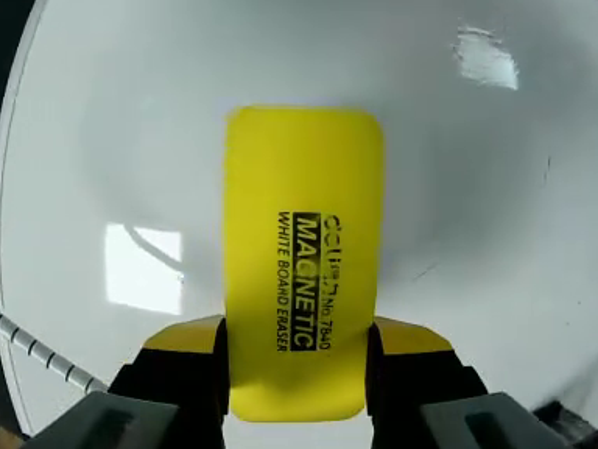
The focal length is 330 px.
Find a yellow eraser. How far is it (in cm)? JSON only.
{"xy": [301, 164], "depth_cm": 8.8}
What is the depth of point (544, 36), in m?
0.216
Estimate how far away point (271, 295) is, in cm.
8.6
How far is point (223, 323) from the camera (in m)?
0.090
